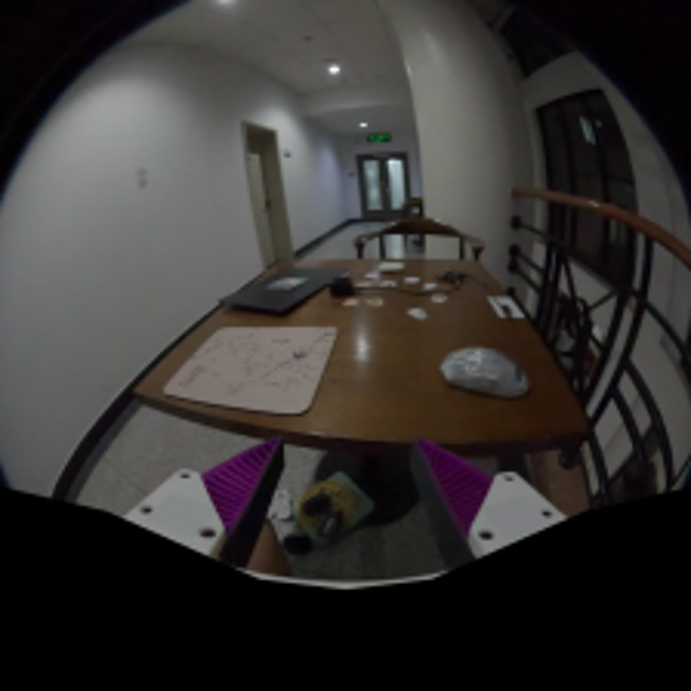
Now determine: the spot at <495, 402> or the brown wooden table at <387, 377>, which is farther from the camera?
The brown wooden table at <387, 377>.
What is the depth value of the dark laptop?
63.7 cm.
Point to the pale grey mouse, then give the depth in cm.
<482, 371>, 30.7 cm
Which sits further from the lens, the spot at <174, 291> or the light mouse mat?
The spot at <174, 291>.
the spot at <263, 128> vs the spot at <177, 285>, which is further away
The spot at <263, 128>.
